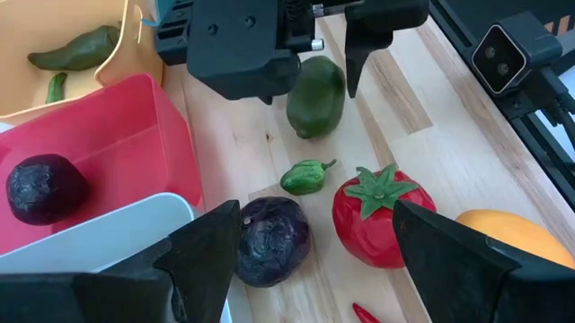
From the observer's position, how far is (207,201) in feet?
0.898

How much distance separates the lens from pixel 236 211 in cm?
9.9

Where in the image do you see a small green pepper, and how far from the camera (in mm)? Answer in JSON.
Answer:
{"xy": [305, 176], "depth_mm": 242}

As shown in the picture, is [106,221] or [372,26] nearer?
[372,26]

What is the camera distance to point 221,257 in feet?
0.279

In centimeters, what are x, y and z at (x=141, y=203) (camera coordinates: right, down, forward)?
(-10.0, 2.6, 19.3)

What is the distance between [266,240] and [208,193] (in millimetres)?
107

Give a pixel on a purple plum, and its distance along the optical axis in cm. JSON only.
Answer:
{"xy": [273, 241], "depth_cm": 19.2}

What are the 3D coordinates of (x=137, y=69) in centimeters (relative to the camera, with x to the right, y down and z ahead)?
(-15.1, -9.4, 28.5)

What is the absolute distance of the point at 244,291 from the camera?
237 mm

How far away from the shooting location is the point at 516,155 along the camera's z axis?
0.756ft

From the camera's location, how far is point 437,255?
0.261 ft

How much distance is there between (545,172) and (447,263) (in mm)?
217

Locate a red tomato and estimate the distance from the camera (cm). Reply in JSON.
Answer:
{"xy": [382, 215], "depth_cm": 17.7}

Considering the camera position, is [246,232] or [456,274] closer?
[456,274]

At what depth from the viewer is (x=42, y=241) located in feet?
0.651

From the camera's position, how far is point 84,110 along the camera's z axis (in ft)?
0.894

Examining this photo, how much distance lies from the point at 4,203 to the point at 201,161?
0.619 ft

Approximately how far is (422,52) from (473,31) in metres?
0.049

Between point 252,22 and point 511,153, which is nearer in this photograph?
point 252,22
